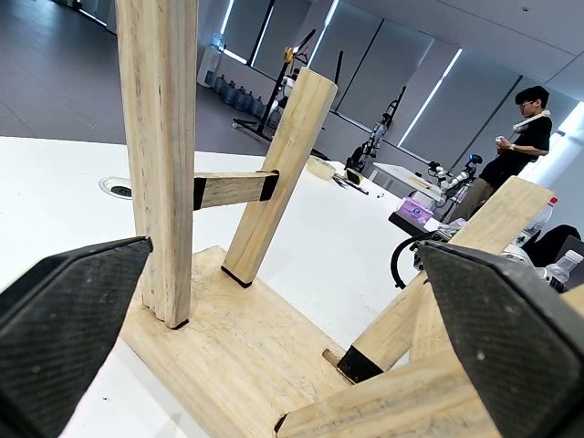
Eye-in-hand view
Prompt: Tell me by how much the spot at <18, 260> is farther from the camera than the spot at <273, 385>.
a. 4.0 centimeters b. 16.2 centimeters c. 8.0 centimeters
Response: a

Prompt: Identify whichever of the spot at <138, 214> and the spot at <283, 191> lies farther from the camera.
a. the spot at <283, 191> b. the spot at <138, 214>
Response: a

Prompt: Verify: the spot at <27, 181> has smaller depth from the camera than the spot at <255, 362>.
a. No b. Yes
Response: a

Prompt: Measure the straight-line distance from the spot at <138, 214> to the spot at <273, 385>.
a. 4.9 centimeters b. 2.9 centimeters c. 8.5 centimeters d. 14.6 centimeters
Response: d

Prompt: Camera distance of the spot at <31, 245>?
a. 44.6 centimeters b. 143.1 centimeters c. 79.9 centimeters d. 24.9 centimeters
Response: d

